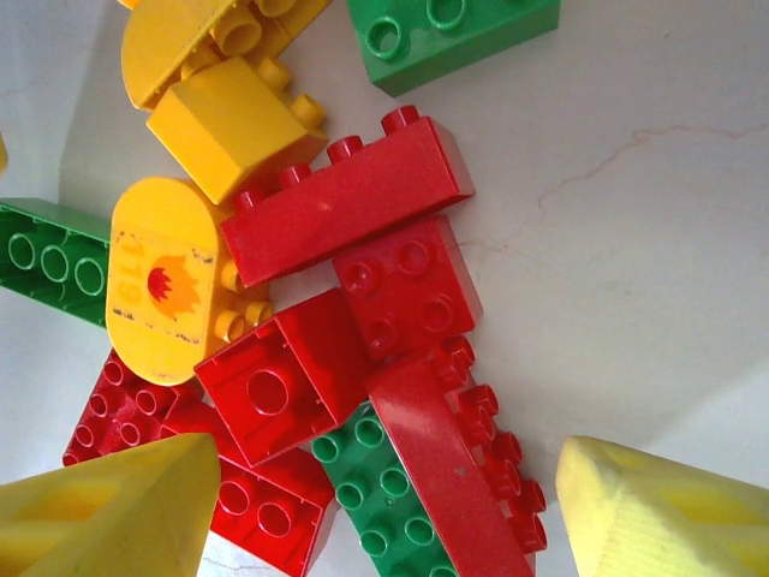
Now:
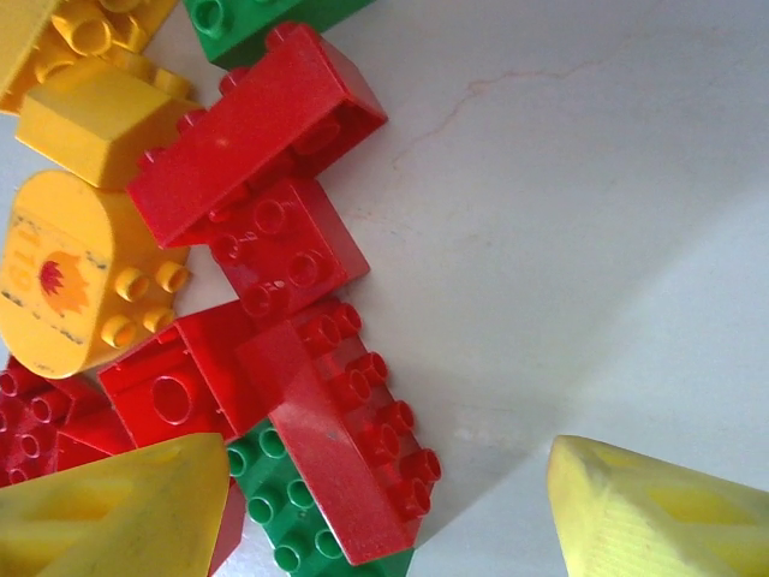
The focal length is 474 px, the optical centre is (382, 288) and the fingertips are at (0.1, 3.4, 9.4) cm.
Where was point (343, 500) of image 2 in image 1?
[464, 530]
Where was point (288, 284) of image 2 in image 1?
[417, 322]
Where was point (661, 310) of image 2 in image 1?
out of view
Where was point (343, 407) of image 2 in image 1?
[471, 441]
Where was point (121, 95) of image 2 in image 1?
[257, 116]
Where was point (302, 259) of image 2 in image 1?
[437, 305]
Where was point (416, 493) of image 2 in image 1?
[536, 528]
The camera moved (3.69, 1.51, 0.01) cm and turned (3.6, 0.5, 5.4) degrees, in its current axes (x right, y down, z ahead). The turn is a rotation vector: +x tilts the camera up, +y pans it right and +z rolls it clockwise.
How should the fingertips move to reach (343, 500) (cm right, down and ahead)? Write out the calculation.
Same point in image 1: (464, 530)
Lens distortion: small
Corrected for the turn = (464, 530) rotated by (-3.6, -0.5, -5.4) degrees = (487, 559)
Disparity in x = 487 - 343 = 144 px
Pixels from centre = 487 - 382 = 105 px
Depth = (focal length × move right - pixels from centre × move ahead) / disparity = (474 × 3.69 - 105 × 0.01) / 144 = (1749.06 - 1.05) / 144 = 1748.01 / 144 = 12.1 cm
Right of the camera = (x - centre x) × depth / focal length = (343 - 382) × 12.1 / 474 = -1.0 cm
Down from the camera = (y - centre y) × depth / focal length = (500 - 288) × 12.1 / 474 = 5.4 cm
From the fingertips = (right, down, depth) - fingertips = (-1.0, 5.4, 12.1) - (0.1, 3.4, 9.4) = (-1.1, 2.0, 2.7) cm
Is that point where the fingertips would close? no
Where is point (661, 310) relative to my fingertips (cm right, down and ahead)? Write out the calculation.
Same point in image 1: out of view, so can't triangulate
Depth ≈ 11.8 cm
Right of the camera = (x - centre x) × depth / focal length = (661 - 382) × 11.8 / 474 = 6.9 cm
Down from the camera = (y - centre y) × depth / focal length = (310 - 288) × 11.8 / 474 = 0.5 cm
From the fingertips = (right, down, depth) - fingertips = (6.9, 0.5, 11.8) - (0.1, 3.4, 9.4) = (6.8, -2.9, 2.4) cm
Is that point where the fingertips would close? no
